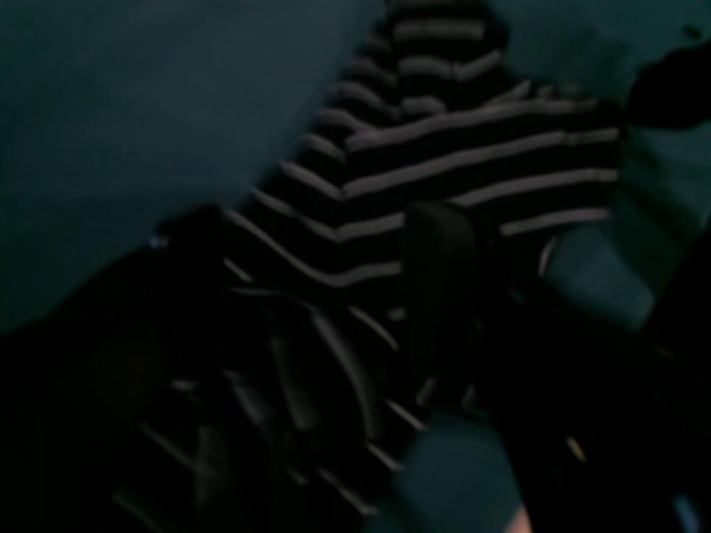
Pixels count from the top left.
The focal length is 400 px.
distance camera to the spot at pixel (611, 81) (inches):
13.0
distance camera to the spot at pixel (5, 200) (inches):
9.0
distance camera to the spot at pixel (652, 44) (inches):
13.8
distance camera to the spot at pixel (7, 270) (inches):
8.5
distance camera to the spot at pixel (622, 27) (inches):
13.8
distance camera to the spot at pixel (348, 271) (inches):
9.9
